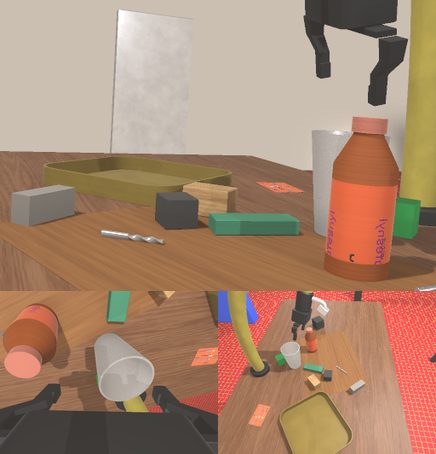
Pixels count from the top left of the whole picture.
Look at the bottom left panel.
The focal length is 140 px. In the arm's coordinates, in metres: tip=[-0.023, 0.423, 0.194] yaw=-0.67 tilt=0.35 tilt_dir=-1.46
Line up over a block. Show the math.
Block: pixel (118, 306)
Spot straight below the gripper: (86, 331)
Gap right in the image ≈ 0.054 m
Gap up in the image ≈ 0.046 m
Image right, in the arm's axes = (cos(yaw), sin(yaw)) = (cos(-0.67), sin(-0.67)) = (0.784, -0.621)
Image up, in the arm's axes = (-sin(yaw), cos(yaw)) = (0.621, 0.784)
Move = gap right * image right + gap up * image up = 0.054 * (0.784, -0.621) + 0.046 * (0.621, 0.784) = (0.071, 0.003) m
Goal = tip + move = (-0.023, 0.423) + (0.071, 0.003) = (0.048, 0.426) m
Length of the move = sqrt(0.071^2 + 0.003^2) = 0.071 m
Already lined up (within 0.02 m)? 0.071 >= 0.02, so no
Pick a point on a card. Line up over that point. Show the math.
Card: pixel (207, 355)
Spot straight below the gripper: (86, 331)
Gap right in the image ≈ 0.325 m
Gap up in the image ≈ -0.095 m
Image right, in the arm's axes = (cos(yaw), sin(yaw)) = (cos(-0.67), sin(-0.67)) = (0.784, -0.621)
Image up, in the arm's axes = (-sin(yaw), cos(yaw)) = (0.621, 0.784)
Move = gap right * image right + gap up * image up = 0.325 * (0.784, -0.621) + (-0.095) * (0.621, 0.784) = (0.196, -0.276) m
Goal = tip + move = (-0.023, 0.423) + (0.196, -0.276) = (0.173, 0.147) m
Length of the move = sqrt(0.196^2 + (-0.276)^2) = 0.339 m
Already lined up (within 0.02 m)? 0.339 >= 0.02, so no
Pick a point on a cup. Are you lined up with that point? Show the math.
Cup: pixel (124, 372)
Spot straight below the gripper: (86, 331)
Gap right in the image ≈ 0.062 m
Gap up in the image ≈ -0.066 m
Image right, in the arm's axes = (cos(yaw), sin(yaw)) = (cos(-0.67), sin(-0.67)) = (0.784, -0.621)
Image up, in the arm's axes = (-sin(yaw), cos(yaw)) = (0.621, 0.784)
Move = gap right * image right + gap up * image up = 0.062 * (0.784, -0.621) + (-0.066) * (0.621, 0.784) = (0.008, -0.090) m
Goal = tip + move = (-0.023, 0.423) + (0.008, -0.090) = (-0.015, 0.333) m
Length of the move = sqrt(0.008^2 + (-0.090)^2) = 0.090 m
Lined up (within 0.02 m)? 0.090 >= 0.02, so no
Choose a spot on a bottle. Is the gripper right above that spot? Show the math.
Bottle: pixel (30, 341)
Spot straight below the gripper: (86, 331)
Gap right in the image ≈ -0.067 m
Gap up in the image ≈ 0.038 m, after correcting for the viewing angle (in raw pixels, the point is below the landing spot)
Image right, in the arm's axes = (cos(yaw), sin(yaw)) = (cos(-0.67), sin(-0.67)) = (0.784, -0.621)
Image up, in the arm's axes = (-sin(yaw), cos(yaw)) = (0.621, 0.784)
Move = gap right * image right + gap up * image up = -0.067 * (0.784, -0.621) + 0.038 * (0.621, 0.784) = (-0.029, 0.071) m
Goal = tip + move = (-0.023, 0.423) + (-0.029, 0.071) = (-0.052, 0.494) m
Length of the move = sqrt((-0.029)^2 + 0.071^2) = 0.077 m
Lined up (within 0.02 m)? 0.077 >= 0.02, so no
